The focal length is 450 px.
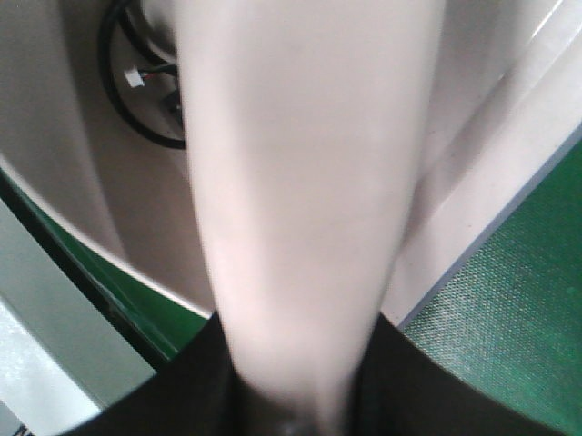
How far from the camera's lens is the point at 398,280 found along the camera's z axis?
179 millimetres

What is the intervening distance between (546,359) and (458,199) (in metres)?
0.071

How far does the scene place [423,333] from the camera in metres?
0.186

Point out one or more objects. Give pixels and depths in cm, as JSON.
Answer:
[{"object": "handle", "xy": [299, 181], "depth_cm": 7.6}]

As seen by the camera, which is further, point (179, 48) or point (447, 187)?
point (447, 187)

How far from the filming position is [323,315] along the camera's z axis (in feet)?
0.266

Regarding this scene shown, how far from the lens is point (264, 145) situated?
7.5cm

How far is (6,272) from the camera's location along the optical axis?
0.198 metres

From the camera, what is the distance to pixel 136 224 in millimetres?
142

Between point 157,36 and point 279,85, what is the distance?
10.3cm

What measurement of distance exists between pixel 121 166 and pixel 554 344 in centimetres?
16.8

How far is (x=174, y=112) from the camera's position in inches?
6.64

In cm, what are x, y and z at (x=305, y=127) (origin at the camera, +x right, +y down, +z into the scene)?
(0.2, -1.2, 7.3)

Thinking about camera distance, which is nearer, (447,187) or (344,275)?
(344,275)

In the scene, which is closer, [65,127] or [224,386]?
[224,386]

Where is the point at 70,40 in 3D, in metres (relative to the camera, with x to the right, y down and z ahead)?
(-0.068, -0.049, 0.138)

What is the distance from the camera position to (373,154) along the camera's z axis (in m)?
0.077

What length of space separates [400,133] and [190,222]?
0.347 ft
